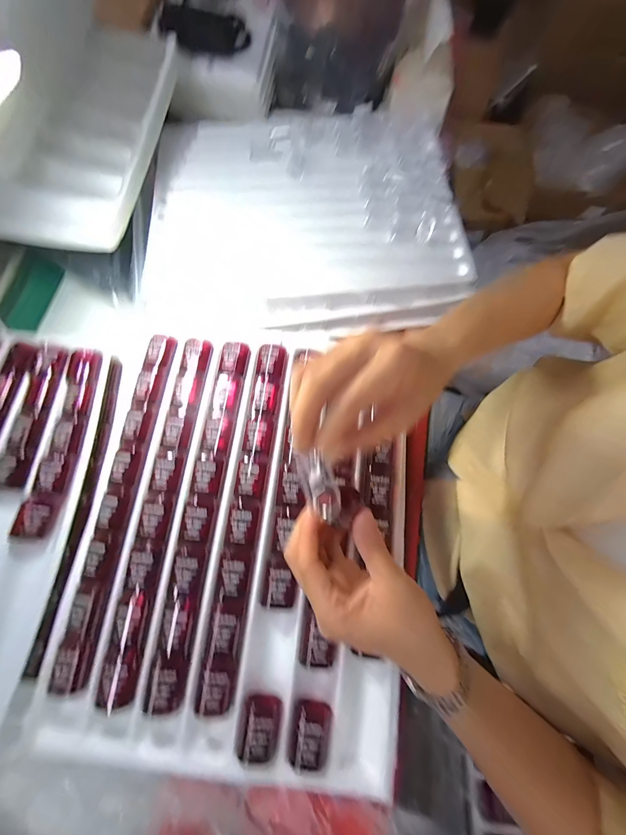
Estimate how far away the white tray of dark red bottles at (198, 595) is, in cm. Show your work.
Opposite edges: (207, 336), (207, 780)
True span ≈ 44.8 cm
Span in pixels = 780 - 336 = 444 px
Focal length ≈ 310 px
Depth = focal length * true span / span in pixels = 310 * 44.8 / 444 = 31.3 cm
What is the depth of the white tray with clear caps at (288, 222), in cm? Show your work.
Opposite edges: (142, 277), (475, 268)
True span ≈ 45.7 cm
Span in pixels = sqrt((475 - 142)^2 + (277 - 268)^2) = 333 px
Depth = focal length * true span / span in pixels = 310 * 45.7 / 333 = 42.5 cm
